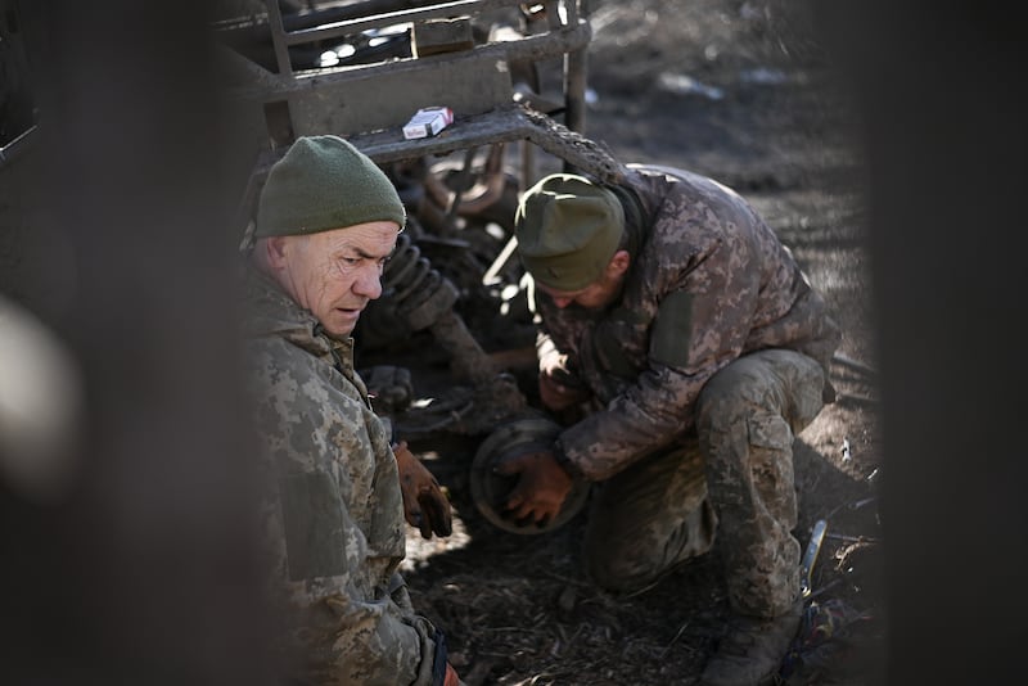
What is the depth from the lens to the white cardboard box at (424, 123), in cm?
421.9
